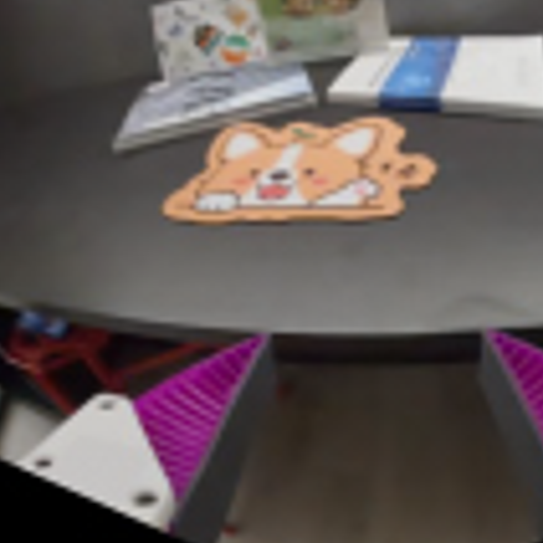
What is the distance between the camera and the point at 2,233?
53.5cm

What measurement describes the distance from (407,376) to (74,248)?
1.089 meters

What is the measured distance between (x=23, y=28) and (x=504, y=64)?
1062 mm

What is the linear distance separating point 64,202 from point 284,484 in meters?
0.953

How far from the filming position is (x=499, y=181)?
39.2 cm

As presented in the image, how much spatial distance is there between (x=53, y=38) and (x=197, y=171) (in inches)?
26.60

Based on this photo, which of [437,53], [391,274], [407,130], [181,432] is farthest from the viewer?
[437,53]

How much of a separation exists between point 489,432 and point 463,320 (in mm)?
1003

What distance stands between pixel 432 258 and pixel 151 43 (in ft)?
2.465

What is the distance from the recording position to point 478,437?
1.090 meters

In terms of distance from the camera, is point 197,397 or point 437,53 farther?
point 437,53

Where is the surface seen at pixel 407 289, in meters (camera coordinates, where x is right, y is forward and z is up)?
(0.102, 0.334, -0.016)

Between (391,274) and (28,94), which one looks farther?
(28,94)

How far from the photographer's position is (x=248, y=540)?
1.051 meters

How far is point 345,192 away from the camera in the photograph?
1.409ft

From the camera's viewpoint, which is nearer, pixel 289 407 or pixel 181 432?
pixel 181 432

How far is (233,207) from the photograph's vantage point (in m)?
0.450

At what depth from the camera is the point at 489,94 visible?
473 mm

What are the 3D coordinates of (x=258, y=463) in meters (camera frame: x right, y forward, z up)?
(-0.062, 1.218, -0.563)

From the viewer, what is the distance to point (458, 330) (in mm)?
294

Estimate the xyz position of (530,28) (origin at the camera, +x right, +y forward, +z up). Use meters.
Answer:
(0.446, 0.602, 0.414)

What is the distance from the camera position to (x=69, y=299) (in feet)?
1.356

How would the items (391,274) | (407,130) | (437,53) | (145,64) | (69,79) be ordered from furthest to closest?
1. (69,79)
2. (145,64)
3. (437,53)
4. (407,130)
5. (391,274)
